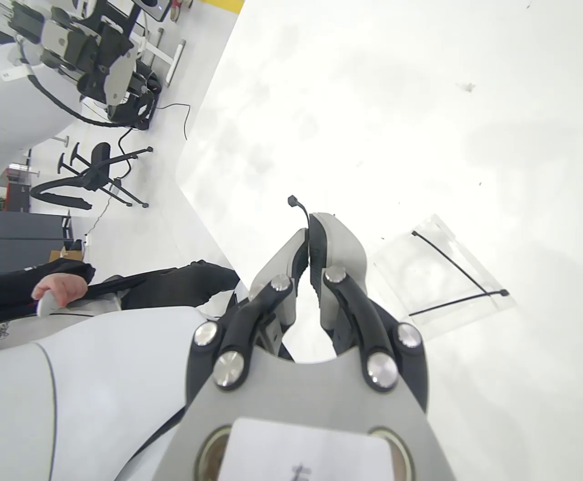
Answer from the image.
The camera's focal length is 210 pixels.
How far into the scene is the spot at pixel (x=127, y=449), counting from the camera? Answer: 0.226 m
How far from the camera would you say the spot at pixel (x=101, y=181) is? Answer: 1.993 m
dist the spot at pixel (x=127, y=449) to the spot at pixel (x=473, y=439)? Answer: 0.367 m
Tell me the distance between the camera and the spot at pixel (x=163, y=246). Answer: 1.962 m
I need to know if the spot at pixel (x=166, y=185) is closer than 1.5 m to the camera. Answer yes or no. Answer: no
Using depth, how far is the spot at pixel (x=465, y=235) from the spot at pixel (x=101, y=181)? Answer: 2.865 m
